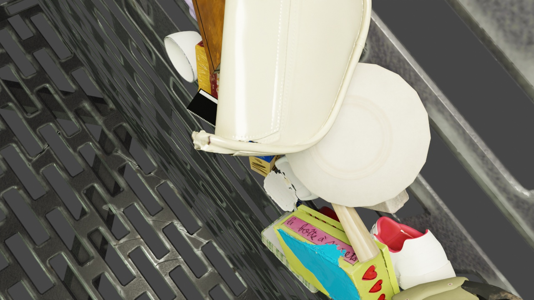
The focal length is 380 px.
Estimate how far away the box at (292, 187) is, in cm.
77.1
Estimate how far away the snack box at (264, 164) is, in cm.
81.4
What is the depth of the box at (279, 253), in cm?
99.0
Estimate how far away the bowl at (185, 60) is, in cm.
88.3
